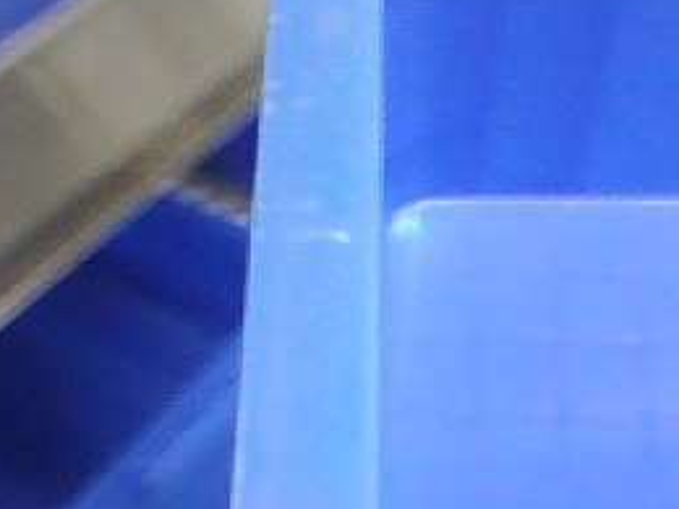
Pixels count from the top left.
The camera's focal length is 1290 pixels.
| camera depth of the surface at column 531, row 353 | 31.8 centimeters |
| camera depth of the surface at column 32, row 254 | 53.2 centimeters |
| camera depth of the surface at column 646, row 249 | 31.4 centimeters |
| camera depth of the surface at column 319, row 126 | 13.7 centimeters |
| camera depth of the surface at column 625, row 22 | 28.9 centimeters |
